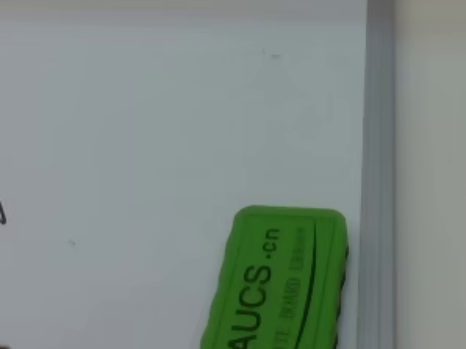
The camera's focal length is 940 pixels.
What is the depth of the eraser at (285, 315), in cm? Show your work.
True size ≈ 5.7 cm
Edges: (212, 306), (336, 322)
Size in the image = sqrt((336 - 212)^2 + (322 - 306)^2) = 125 px
Distance = focal length * true size / size in the image = 940 * 5.7 / 125 = 42.9 cm
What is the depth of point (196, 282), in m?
0.470
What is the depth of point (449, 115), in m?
0.541
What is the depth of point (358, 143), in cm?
52.7
